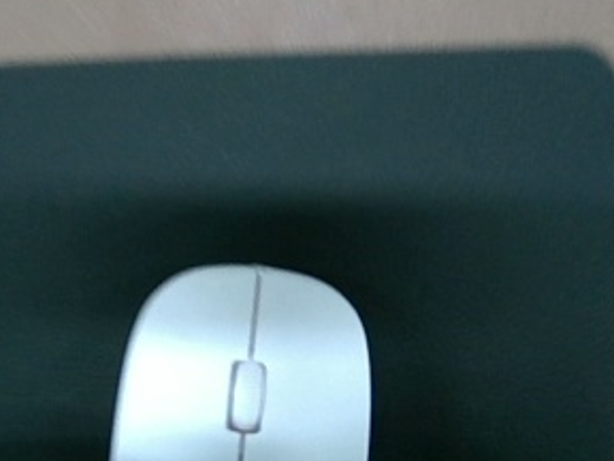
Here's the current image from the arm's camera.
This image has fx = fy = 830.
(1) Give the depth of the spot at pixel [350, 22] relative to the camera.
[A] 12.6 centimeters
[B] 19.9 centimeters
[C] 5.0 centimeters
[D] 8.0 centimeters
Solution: [B] 19.9 centimeters
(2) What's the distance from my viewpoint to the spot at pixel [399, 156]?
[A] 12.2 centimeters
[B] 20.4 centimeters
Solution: [B] 20.4 centimeters
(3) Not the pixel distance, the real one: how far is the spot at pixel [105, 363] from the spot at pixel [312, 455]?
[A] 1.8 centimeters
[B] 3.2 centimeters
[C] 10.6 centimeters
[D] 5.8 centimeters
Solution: [D] 5.8 centimeters
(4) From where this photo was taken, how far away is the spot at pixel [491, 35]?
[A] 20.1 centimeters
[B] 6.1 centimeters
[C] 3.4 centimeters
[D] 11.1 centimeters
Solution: [A] 20.1 centimeters
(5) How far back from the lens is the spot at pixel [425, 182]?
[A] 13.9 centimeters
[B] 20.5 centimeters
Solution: [B] 20.5 centimeters
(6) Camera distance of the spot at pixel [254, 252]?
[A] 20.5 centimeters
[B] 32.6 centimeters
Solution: [A] 20.5 centimeters
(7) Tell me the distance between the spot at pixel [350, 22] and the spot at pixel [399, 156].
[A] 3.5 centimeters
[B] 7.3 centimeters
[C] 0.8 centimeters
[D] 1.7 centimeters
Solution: [A] 3.5 centimeters
